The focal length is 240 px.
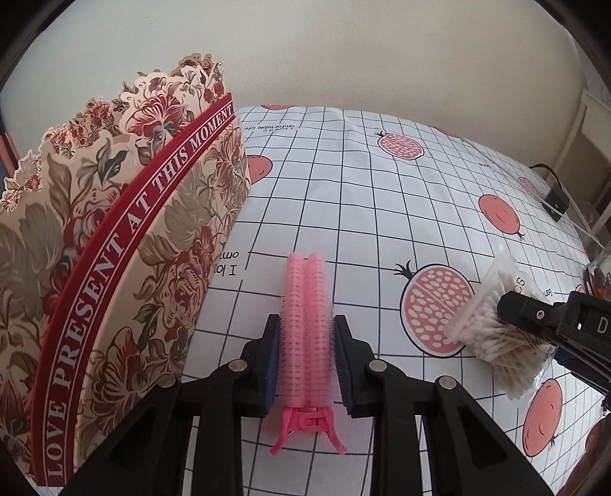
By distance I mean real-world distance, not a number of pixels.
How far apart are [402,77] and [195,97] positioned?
384mm

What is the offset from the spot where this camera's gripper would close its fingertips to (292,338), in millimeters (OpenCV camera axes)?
(-5, 0, -28)

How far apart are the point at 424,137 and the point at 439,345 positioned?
293mm

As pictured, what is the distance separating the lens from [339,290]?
14.3cm

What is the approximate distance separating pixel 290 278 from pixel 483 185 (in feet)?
0.89

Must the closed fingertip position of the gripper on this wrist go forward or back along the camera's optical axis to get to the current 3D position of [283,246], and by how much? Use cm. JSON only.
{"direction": "forward", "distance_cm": 3.1}

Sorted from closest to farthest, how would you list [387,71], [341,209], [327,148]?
[341,209] → [327,148] → [387,71]

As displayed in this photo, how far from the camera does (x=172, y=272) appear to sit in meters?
0.10

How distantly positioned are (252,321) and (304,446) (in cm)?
7.7

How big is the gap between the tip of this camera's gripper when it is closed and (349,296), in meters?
0.03

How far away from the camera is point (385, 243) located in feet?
0.54

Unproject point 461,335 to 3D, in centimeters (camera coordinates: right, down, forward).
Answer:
(9.8, 4.6, 11.8)

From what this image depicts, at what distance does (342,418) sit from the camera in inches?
3.97

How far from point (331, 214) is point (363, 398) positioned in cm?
14.1

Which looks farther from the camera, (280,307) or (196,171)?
(280,307)

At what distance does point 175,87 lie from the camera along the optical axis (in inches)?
2.88

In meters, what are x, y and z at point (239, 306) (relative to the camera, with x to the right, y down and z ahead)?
(-0.039, 0.027, 0.136)

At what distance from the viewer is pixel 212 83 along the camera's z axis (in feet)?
0.32

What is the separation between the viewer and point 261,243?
0.534 feet

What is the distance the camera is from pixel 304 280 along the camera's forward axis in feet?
0.40

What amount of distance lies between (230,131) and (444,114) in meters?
0.41

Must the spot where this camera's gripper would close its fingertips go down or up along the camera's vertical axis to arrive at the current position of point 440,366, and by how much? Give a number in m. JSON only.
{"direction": "down", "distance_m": 0.027}

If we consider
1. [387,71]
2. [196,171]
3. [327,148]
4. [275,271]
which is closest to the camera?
[196,171]

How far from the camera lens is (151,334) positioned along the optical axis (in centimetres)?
8.3

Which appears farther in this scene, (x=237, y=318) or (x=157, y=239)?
(x=237, y=318)

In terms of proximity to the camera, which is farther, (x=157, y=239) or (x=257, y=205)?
(x=257, y=205)

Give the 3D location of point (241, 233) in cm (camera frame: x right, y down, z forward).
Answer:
(-4.6, -2.1, 16.8)
